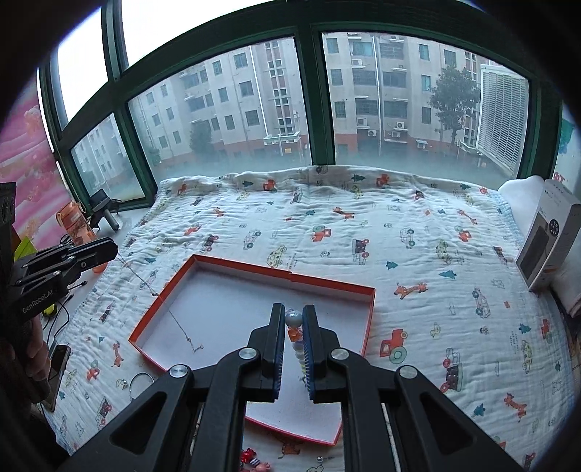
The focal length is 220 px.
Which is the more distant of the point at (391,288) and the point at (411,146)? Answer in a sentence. The point at (411,146) is the more distant one.
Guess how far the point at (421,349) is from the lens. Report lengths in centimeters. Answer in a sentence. I'd estimate 21.9 cm.
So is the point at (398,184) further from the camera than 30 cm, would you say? Yes.
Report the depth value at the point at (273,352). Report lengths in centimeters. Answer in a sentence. Its depth is about 7.5 cm.
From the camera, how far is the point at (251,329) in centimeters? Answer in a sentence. It's about 28.1 cm away.
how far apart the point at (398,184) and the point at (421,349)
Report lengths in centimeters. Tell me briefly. Best guess: 39.3 cm.
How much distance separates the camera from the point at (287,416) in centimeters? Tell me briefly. Depth: 19.0 cm.
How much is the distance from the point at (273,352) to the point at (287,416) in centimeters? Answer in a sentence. They're about 18.2 cm apart.
